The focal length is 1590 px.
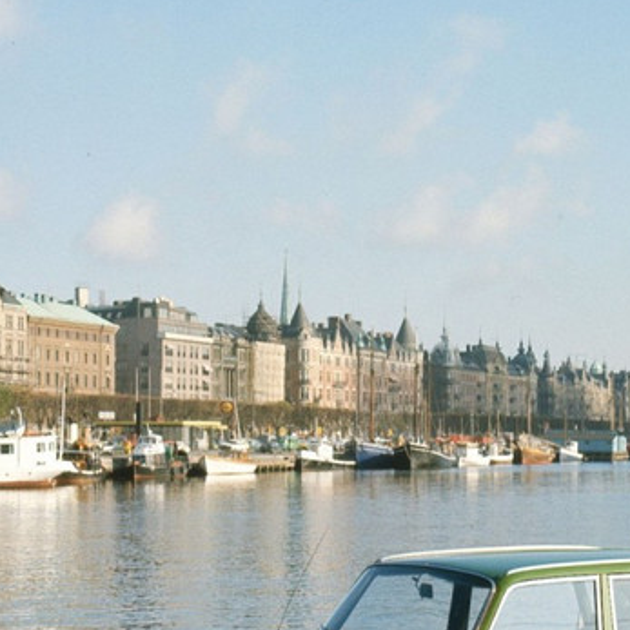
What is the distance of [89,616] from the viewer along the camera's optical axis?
30.4m

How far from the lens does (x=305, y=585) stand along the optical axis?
121 feet

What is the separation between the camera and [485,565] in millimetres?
8334

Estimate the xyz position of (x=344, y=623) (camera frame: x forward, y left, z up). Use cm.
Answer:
(852, -16, -167)

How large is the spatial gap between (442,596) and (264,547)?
42.6 meters

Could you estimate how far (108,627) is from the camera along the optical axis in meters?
28.6

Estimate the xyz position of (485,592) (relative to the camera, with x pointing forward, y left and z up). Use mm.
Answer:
(8054, -874, -1423)

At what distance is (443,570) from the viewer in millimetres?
8368

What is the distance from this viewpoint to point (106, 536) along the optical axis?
5633 cm

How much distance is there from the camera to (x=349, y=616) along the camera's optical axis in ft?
28.0

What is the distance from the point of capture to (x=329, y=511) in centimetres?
7524

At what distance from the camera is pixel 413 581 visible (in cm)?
841

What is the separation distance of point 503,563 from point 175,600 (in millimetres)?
25912

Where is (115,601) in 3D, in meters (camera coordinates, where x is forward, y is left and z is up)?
(33.28, 4.21, -6.05)
